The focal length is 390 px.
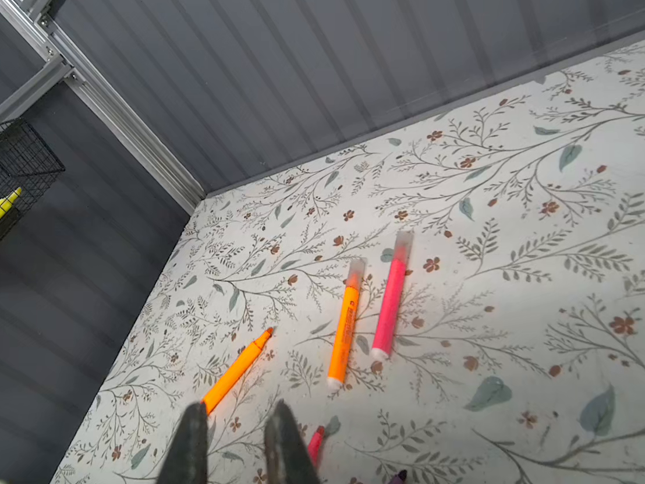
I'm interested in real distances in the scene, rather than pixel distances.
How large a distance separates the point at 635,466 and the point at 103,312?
26.92 inches

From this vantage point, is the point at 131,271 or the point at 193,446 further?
the point at 131,271

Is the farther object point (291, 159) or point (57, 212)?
point (291, 159)

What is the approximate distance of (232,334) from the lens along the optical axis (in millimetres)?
505

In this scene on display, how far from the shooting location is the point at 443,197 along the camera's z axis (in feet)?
1.530

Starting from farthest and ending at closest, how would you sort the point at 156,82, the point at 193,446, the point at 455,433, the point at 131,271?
the point at 131,271 > the point at 156,82 > the point at 455,433 > the point at 193,446

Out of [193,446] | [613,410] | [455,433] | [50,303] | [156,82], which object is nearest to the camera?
[193,446]

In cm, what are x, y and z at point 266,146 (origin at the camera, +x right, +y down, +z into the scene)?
(-11.3, -17.3, 73.5)

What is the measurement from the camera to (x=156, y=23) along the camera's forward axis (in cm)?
57.8

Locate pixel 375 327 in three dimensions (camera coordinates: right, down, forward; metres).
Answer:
(0.046, 0.076, 0.407)

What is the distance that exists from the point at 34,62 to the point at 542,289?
80.4 cm

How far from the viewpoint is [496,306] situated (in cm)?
36.5

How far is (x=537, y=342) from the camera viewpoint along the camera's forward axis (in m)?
0.333

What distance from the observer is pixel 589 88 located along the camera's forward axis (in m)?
0.456

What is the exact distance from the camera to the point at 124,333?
68.6 centimetres

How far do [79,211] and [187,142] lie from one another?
25.1 centimetres

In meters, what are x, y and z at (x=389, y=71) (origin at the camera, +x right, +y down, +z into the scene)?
(0.092, -0.232, 0.582)

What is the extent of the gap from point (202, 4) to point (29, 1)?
32.1 cm

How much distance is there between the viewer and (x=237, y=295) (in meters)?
0.549

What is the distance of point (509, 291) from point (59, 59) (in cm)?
76.2

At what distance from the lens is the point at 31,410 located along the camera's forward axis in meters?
0.540

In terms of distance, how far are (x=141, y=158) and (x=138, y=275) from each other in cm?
23.3
